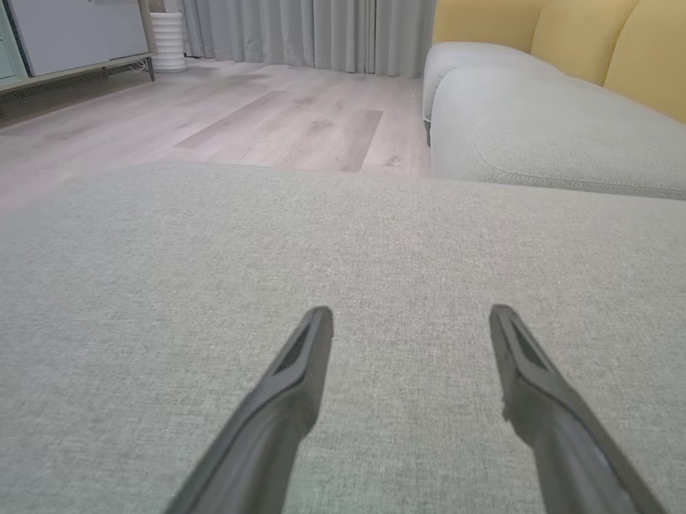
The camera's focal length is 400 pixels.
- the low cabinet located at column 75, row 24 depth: 211 centimetres
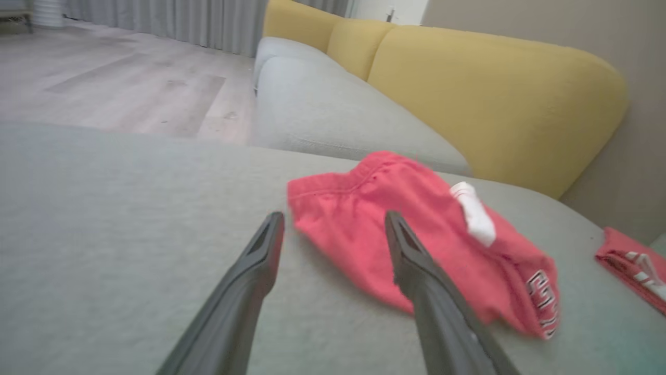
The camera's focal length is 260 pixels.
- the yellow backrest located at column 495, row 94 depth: 71 centimetres
